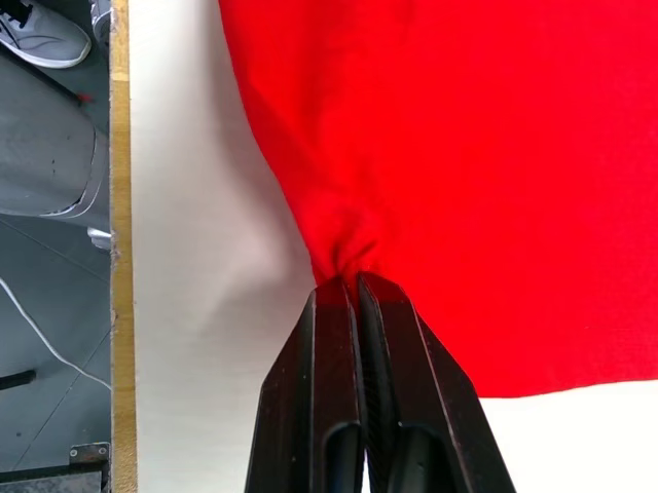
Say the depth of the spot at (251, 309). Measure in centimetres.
That's 11.5 cm.
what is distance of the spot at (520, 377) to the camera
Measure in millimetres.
Roughly 117 mm from the viewpoint.
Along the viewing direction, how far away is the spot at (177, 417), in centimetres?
Its depth is about 11.0 cm.
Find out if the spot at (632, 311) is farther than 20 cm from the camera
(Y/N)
N.
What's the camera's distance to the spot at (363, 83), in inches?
That's 4.3 in.
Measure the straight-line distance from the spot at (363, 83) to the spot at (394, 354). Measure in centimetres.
7.7 cm or so.
